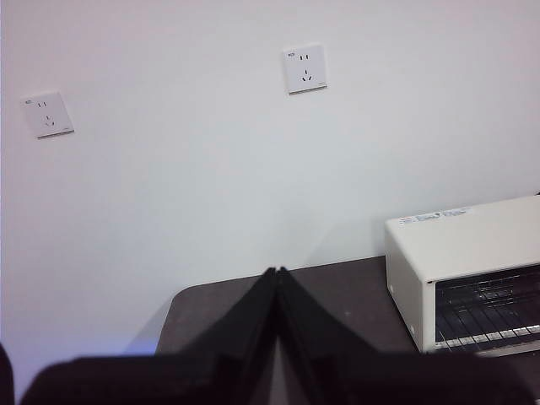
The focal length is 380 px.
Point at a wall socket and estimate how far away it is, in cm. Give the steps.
Position in the image: (305, 62)
Opposite edges: (285, 71), (325, 66)
Size in the image = √((325 − 285)² + (71 − 66)²) = 40 px
Physical size ≈ 8.7 cm
Depth = focal length × physical size / size in the image = 380 × 8.7 / 40 = 82.6 cm
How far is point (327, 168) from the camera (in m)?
0.93
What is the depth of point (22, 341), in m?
1.08
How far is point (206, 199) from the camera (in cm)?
94.6
